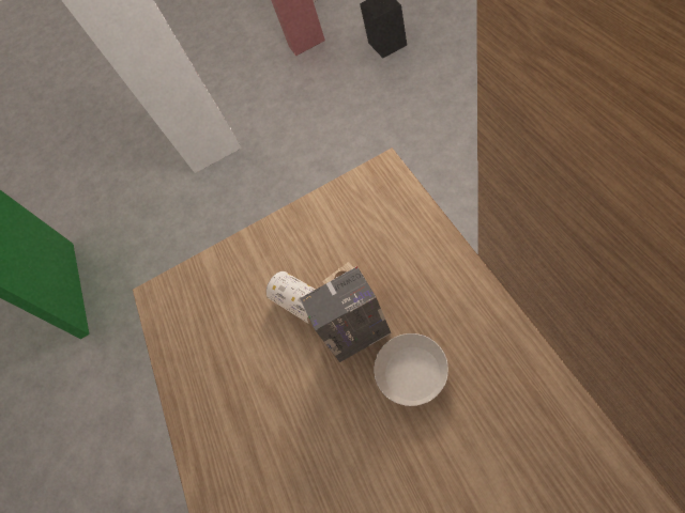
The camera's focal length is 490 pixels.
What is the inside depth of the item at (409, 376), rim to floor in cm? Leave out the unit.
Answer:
3
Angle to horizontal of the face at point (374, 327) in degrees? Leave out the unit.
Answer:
90
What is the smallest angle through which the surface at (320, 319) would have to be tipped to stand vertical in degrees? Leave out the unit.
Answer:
89
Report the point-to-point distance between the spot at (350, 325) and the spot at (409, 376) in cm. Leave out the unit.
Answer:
16
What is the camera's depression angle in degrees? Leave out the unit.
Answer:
57
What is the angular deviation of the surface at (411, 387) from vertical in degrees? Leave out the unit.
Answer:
90
